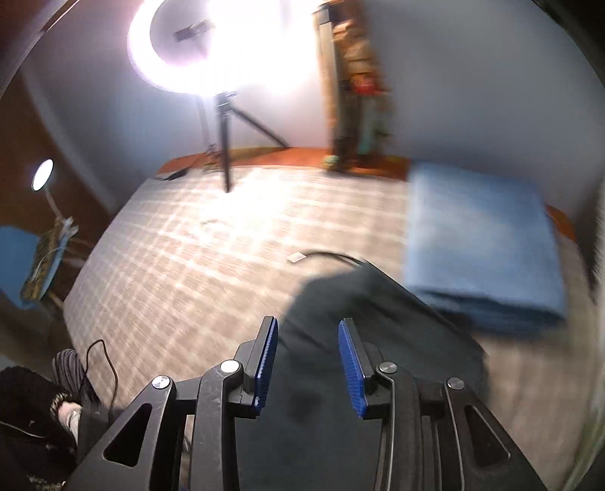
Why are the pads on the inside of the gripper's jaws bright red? The pads on the inside of the jaws are blue, not red.
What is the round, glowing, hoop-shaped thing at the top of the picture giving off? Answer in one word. Light
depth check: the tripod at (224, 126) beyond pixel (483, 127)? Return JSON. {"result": true}
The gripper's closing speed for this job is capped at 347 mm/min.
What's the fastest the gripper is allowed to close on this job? Its closing speed is capped at 347 mm/min.
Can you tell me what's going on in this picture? A black gripper reaches over a surface with a checked cover, where a dark cloth lies in front of it, a folded blue cloth sits to the right and a glowing ring light stands at the back.
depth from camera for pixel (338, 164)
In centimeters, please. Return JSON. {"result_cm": 36.9}
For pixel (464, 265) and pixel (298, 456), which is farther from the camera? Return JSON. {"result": "pixel (464, 265)"}
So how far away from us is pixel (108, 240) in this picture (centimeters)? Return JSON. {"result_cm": 45.9}
